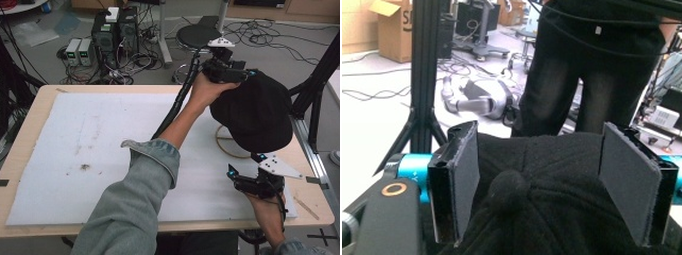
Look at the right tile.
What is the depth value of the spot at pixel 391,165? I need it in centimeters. 8.1 cm
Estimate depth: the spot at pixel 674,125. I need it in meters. 2.456 m
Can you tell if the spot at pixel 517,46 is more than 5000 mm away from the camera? No
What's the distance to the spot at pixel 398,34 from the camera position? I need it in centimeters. 242.4 cm
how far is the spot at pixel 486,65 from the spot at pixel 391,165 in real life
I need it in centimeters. 310.6 cm
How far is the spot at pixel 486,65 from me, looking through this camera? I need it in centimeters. 308.6 cm
